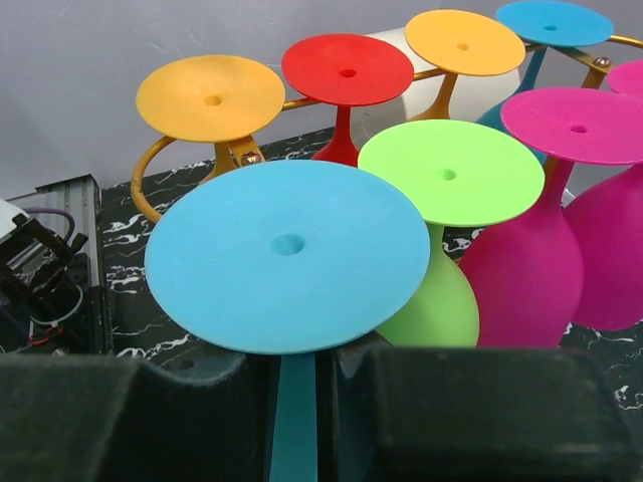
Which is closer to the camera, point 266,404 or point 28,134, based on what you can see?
point 266,404

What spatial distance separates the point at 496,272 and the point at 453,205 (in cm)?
11.7

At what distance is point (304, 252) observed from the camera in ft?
0.33

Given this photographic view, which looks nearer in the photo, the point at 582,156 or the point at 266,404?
the point at 266,404

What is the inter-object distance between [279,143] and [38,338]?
0.52 m

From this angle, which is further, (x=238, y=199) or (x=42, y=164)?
(x=42, y=164)

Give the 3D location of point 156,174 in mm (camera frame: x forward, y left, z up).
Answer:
(737, 311, 132)

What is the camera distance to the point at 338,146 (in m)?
0.27

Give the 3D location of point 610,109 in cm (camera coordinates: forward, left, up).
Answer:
(19.5, -14.4, 6.7)

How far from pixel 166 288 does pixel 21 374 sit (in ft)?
0.20

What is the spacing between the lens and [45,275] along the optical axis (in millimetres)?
443

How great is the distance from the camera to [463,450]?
0.095 ft

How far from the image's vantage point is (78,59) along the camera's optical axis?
23.76 inches

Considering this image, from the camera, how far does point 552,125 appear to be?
191 mm

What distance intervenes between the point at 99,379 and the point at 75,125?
0.78 m

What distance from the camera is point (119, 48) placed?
0.61m

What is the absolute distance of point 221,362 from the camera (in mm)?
73

